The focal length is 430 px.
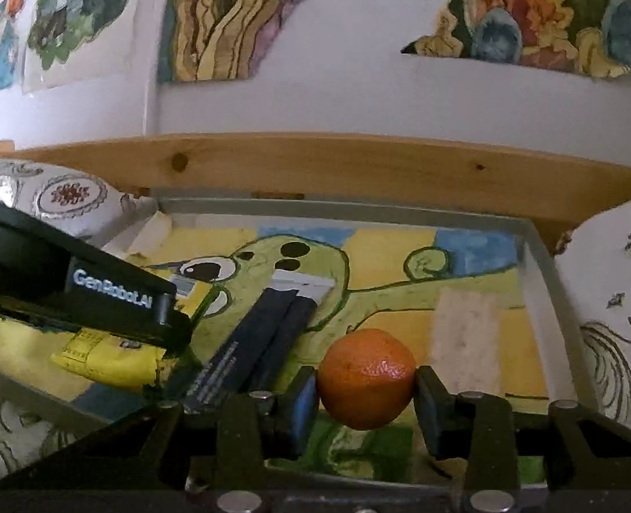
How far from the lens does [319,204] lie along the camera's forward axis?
1.214 feet

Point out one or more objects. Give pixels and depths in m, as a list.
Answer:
- yellow packet (108,361): 0.175 m
- pale rough block (469,338): 0.199 m
- wooden rail (362,171): 0.362 m
- tray (541,257): 0.270 m
- mandarin (366,377): 0.130 m
- dark flat packet (258,344): 0.234 m

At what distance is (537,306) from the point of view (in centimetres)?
24.5

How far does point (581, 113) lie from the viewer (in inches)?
13.68

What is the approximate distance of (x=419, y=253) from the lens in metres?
0.331

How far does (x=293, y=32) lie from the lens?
0.417m

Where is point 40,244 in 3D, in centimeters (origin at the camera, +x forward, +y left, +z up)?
(9.1, 6.8, 0.4)

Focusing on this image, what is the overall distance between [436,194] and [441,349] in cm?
18.5

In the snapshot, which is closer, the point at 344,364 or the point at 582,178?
the point at 344,364

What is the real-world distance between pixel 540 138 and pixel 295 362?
1.038 ft

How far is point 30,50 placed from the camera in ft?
1.766

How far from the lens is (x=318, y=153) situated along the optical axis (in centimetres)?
37.1

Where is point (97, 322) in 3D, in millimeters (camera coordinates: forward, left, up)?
(108, 61, -17)

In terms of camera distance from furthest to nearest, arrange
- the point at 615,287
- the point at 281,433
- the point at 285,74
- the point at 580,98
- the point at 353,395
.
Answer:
1. the point at 285,74
2. the point at 580,98
3. the point at 615,287
4. the point at 353,395
5. the point at 281,433

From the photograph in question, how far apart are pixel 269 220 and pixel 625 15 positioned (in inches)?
16.47

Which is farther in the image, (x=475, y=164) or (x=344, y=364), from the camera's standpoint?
(x=475, y=164)

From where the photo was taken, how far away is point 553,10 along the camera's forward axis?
329 mm

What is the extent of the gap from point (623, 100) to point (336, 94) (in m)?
0.296
